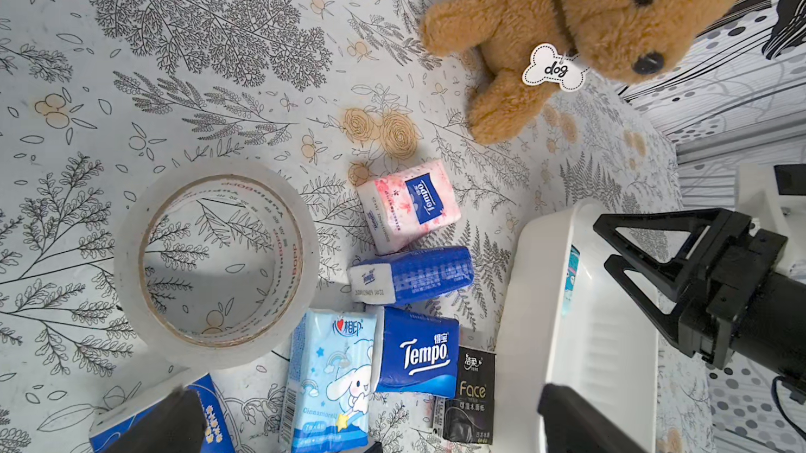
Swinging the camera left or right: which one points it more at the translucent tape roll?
Left
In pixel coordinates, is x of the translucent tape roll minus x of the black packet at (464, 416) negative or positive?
Negative
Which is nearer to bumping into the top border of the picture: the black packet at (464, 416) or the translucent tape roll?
The translucent tape roll
